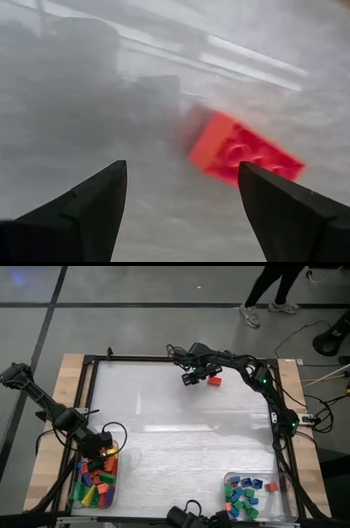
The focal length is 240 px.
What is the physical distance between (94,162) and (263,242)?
89 mm

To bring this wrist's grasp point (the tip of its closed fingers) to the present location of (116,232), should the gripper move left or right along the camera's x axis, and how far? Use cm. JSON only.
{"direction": "left", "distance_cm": 2.6}

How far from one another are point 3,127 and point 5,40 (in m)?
0.040

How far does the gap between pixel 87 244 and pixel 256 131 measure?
4.98 inches

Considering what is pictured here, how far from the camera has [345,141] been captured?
189 mm

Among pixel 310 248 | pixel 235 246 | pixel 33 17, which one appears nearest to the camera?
pixel 310 248

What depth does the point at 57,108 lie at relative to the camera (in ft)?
0.369

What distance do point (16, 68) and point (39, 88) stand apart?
13mm

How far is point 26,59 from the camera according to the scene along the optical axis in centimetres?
10.2

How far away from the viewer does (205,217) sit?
0.543 feet

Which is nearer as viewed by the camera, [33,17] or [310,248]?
[310,248]

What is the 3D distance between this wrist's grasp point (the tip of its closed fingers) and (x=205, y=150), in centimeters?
2.8

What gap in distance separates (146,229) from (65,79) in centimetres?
10.3

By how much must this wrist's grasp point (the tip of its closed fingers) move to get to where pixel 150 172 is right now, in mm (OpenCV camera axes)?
(-20, 6, 31)

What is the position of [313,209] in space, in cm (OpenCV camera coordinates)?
(3.7, 2.1, 6.5)

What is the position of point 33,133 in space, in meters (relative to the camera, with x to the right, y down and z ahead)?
(-0.070, 0.001, 0.112)

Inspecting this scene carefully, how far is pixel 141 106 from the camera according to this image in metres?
0.126

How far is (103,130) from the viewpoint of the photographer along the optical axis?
0.123 meters

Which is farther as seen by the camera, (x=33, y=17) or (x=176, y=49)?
(x=176, y=49)

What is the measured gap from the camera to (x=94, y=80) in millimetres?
114

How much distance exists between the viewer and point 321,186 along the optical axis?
196 millimetres

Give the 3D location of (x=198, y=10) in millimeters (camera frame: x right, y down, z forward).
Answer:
(12, -62, 121)

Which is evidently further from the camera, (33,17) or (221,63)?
(221,63)

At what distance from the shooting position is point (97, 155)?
126 mm

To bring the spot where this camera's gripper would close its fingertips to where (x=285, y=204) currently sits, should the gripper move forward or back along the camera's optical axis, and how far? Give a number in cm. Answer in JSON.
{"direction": "back", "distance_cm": 3.4}

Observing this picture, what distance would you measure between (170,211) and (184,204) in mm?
10

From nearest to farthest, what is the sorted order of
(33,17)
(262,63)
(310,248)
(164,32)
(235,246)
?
(310,248) → (33,17) → (164,32) → (262,63) → (235,246)
